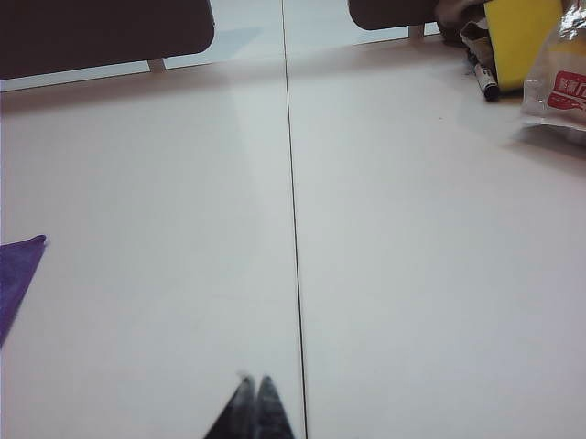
(1) The cloth seen at (x=16, y=270) doesn't move. Which way, right or left, does the plastic packet seen at (x=560, y=78) need to travel in the image to reach it?
Solution: left
(2) With respect to the image's vertical axis, is the plastic packet seen at (x=560, y=78) displaced down or up from the cloth seen at (x=16, y=270)?
Solution: up
